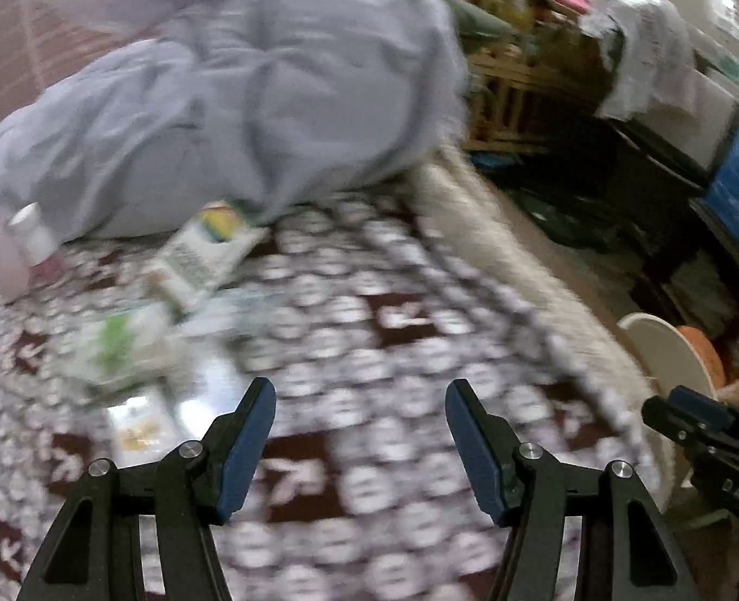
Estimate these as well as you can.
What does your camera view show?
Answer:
It shows a bed with a patterned brown, white and grey cover, some small packets and a carton lying on it, and a bunched-up grey cloth behind them.
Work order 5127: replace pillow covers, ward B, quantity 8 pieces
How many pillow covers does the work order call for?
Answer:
8 pieces
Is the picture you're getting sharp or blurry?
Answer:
Rather blurry
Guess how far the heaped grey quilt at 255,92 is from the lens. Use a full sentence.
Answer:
The heaped grey quilt at 255,92 lies at roughly 25 centimetres from the camera.
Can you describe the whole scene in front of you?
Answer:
Your gripper's dark fingers are open over a bed with a patterned cover, where small packets, a carton and a white-capped container lie on the left. A large heap of grey fabric sits at the back of the bed. To the right is a dim, cluttered area with dark furniture, a whitish cloth or bag and a pale rounded container, with part of another dark gripper-like device at the edge.
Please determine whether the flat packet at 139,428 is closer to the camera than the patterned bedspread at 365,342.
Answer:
yep
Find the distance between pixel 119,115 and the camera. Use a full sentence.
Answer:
The distance from the camera to pixel 119,115 is 23 centimetres.
